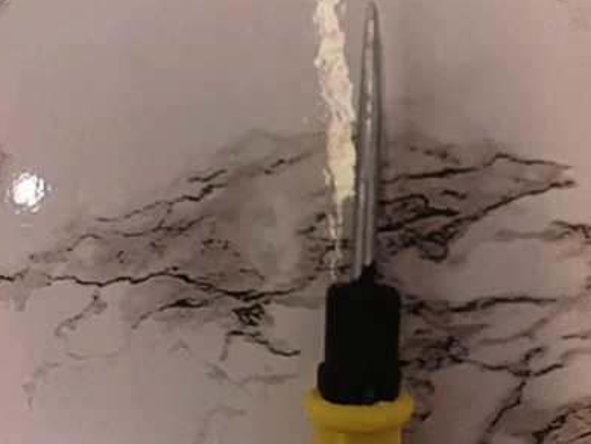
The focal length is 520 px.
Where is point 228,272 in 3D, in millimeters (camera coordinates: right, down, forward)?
(-13, 10, 101)

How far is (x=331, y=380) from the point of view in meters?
0.082

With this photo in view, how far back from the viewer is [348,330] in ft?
0.267

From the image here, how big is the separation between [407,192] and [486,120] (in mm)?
21

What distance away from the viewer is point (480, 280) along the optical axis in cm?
9.2

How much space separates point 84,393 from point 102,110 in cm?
6.2

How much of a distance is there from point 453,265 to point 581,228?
0.086 feet

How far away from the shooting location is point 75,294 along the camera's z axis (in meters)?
0.107

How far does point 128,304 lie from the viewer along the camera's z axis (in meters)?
0.104

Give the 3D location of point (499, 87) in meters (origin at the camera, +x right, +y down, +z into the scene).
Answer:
(0.038, -0.026, 0.093)

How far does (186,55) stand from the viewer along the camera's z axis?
0.340 feet

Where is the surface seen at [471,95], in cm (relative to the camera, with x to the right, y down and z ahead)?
(3.3, -2.4, 9.3)

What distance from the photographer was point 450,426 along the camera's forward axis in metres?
0.092

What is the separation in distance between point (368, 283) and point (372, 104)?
3.5 cm

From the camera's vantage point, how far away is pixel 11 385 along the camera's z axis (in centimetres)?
11.0

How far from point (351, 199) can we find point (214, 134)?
1.18 inches

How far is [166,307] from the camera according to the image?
0.103m

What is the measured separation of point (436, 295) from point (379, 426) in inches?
1.10
